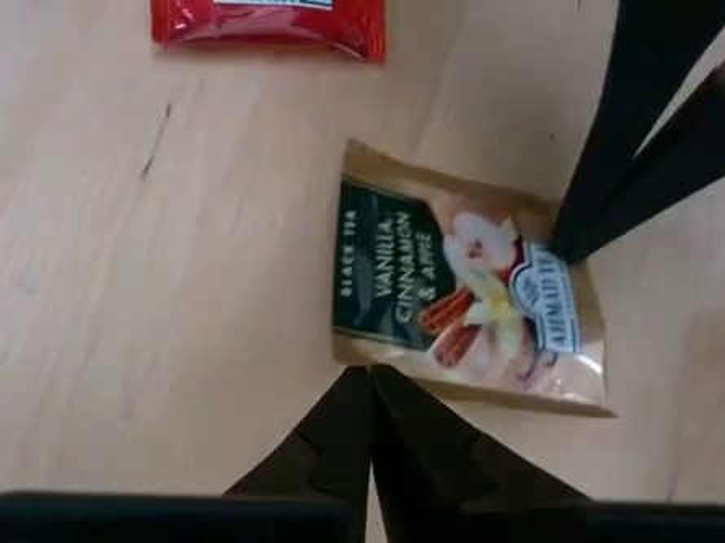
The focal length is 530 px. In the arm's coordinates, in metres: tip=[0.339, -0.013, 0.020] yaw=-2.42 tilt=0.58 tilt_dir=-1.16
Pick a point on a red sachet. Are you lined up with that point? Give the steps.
Red sachet: at (341, 25)
Going straight down, the gripper lands at: (322, 392)
Gap right in the image ≈ 0.003 m
Gap up in the image ≈ 0.102 m
Image right, in the arm's axes = (cos(yaw), sin(yaw)) = (cos(-2.42), sin(-2.42)) = (-0.751, -0.661)
Image up, in the arm's axes = (-sin(yaw), cos(yaw)) = (0.661, -0.751)
Move = gap right · image right + gap up · image up = 0.003 · (-0.751, -0.661) + 0.102 · (0.661, -0.751) = (0.065, -0.079) m
Goal = tip + move = (0.339, -0.013) + (0.065, -0.079) = (0.404, -0.092) m
Length of the move = √(0.065² + (-0.079)²) = 0.102 m
Lined up (within 0.02 m)? 0.102 ≥ 0.02, so no
